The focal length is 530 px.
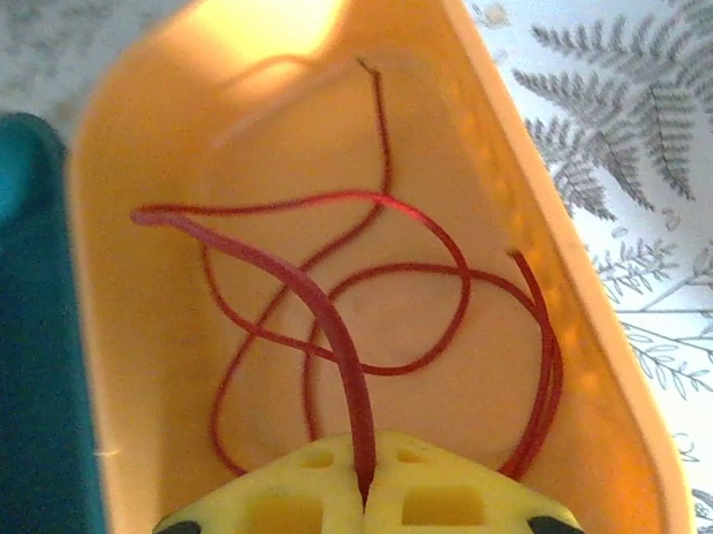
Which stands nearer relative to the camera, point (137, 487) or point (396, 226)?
point (137, 487)

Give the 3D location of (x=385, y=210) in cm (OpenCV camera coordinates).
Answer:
(1.2, -2.4, 22.0)

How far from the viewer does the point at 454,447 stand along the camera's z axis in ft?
0.626

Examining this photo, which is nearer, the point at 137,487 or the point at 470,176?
the point at 137,487

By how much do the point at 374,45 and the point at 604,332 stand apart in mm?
163

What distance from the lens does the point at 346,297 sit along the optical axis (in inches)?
8.66

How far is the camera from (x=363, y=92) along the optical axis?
235 mm

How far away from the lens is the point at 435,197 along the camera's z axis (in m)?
0.212

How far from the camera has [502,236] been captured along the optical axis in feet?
0.649

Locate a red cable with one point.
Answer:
[327,318]

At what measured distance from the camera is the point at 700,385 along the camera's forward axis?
167 mm

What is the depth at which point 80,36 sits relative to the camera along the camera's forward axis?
1.103ft

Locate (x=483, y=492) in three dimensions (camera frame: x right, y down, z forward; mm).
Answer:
(17, 30, 70)

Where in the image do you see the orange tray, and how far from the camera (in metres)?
[193,101], 0.235 metres

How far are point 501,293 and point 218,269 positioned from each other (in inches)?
5.14

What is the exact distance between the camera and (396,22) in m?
0.212

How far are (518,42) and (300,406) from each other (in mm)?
175

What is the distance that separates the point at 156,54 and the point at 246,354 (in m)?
0.131

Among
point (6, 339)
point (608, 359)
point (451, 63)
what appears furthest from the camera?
point (6, 339)
